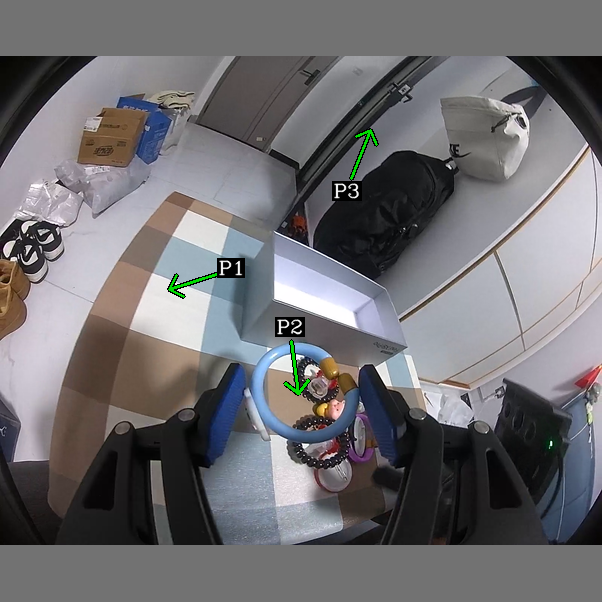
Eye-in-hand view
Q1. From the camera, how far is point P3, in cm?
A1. Around 100.2 centimetres

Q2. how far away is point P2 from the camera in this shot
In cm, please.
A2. Around 21.1 centimetres

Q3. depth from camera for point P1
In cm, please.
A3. Around 18.9 centimetres

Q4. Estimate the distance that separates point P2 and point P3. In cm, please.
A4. Around 145.1 centimetres

